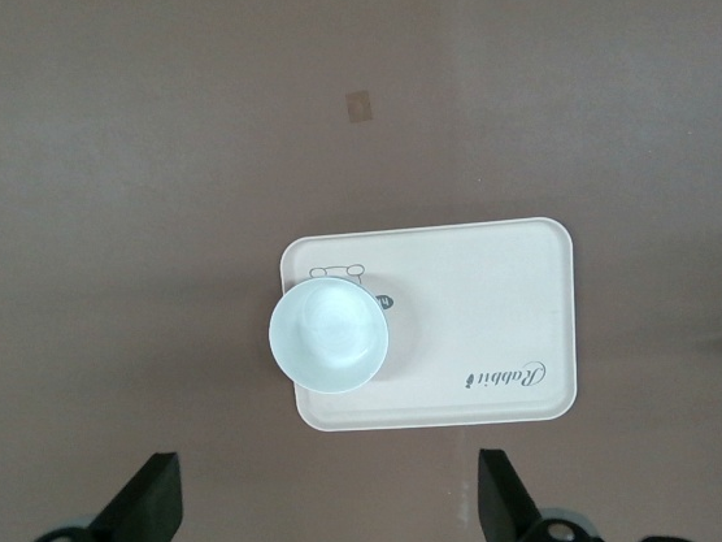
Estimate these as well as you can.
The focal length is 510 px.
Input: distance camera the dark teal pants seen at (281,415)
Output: I can't see the dark teal pants here.
Input: Estimate the distance from the camera to the spot at pixel (533,341).
Output: 54.0cm.
Input: Is the cream rectangular tray seen at (514,278) less than 120cm from the camera? Answer yes or no.
Output: Yes.
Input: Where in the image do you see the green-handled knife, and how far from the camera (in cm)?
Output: I can't find the green-handled knife in this picture.
